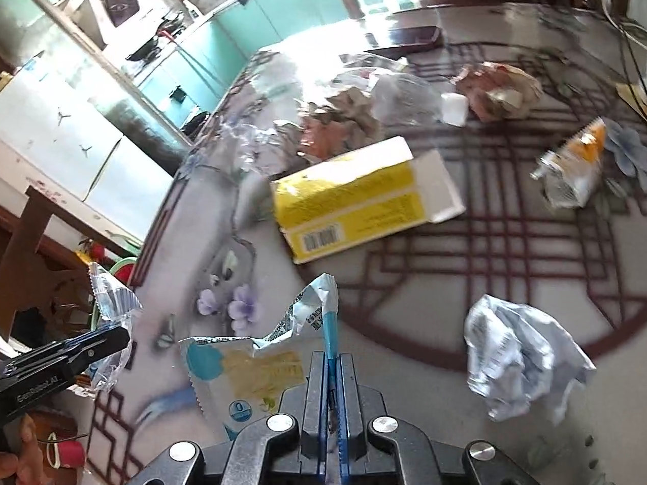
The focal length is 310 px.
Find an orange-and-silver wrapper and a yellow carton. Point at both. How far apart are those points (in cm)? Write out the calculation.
Orange-and-silver wrapper: pixel (573, 166), depth ≈ 16.2 cm
Yellow carton: pixel (357, 197), depth ≈ 22.8 cm
Offset in the image plane ≈ 15.6 cm
Depth offset = 22.8 − 16.2 = 6.6 cm
Straight-line distance = √(offset in the image plane² + depth offset²) = √(15.6² + 6.6²) = 16.9 cm
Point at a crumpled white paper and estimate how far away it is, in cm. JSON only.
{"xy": [524, 354], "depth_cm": 13.1}
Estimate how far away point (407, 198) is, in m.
0.231
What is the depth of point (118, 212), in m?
1.479
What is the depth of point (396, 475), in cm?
6.3
